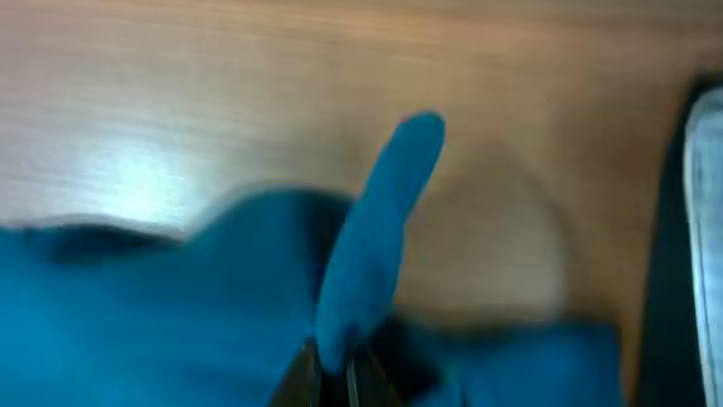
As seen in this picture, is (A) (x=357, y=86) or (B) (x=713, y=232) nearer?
(B) (x=713, y=232)

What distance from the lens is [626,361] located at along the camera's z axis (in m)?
0.204

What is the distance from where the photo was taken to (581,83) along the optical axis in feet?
0.719

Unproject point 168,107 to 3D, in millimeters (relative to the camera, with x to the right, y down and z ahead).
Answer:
(-117, -58, 241)

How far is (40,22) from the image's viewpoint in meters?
0.256

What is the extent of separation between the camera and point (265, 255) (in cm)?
21.2

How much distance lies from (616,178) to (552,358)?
0.096 meters

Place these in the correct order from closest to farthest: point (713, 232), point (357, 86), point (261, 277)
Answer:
point (713, 232)
point (261, 277)
point (357, 86)

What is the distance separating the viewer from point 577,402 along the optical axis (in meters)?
0.199

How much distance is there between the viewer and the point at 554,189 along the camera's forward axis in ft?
0.707

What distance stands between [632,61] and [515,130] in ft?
0.225

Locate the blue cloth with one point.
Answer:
[375,221]

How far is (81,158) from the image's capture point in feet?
0.801

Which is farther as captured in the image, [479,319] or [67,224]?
[67,224]

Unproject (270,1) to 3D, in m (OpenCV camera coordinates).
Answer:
(-0.055, -0.120, 0.240)

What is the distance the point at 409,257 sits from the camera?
8.63 inches

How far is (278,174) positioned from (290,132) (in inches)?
0.97

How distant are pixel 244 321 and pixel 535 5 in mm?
228
